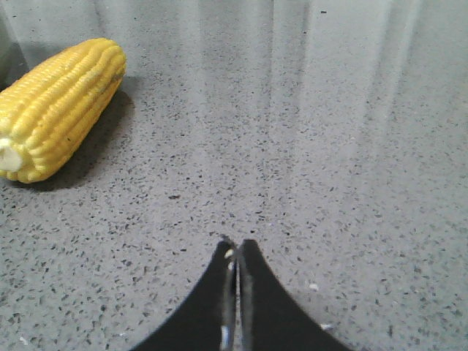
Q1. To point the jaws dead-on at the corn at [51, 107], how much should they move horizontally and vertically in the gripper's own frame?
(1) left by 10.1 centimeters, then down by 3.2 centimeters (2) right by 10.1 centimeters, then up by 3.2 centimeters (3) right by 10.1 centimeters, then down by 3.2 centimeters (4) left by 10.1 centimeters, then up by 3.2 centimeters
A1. (4) left by 10.1 centimeters, then up by 3.2 centimeters

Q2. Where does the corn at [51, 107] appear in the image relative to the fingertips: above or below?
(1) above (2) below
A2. (1) above

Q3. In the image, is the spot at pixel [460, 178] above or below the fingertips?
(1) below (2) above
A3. (2) above

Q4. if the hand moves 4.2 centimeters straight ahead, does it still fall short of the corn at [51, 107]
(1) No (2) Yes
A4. (2) Yes

